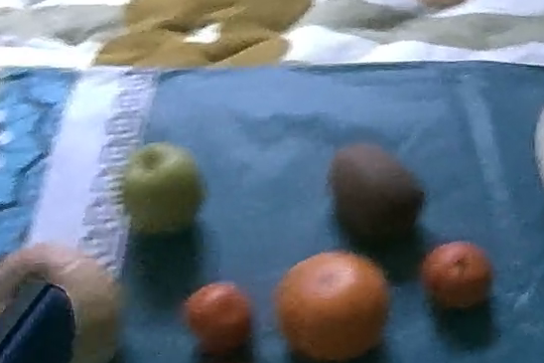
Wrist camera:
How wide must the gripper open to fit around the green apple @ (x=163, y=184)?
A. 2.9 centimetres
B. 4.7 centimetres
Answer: B.
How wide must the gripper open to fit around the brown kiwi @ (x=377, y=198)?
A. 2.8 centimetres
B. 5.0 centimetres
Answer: B.
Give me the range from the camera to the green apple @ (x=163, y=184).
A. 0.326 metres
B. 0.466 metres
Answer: A.
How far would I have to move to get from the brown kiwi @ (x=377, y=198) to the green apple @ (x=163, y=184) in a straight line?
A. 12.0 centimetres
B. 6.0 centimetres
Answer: A.
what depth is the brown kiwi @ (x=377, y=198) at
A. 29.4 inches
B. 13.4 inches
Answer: B.
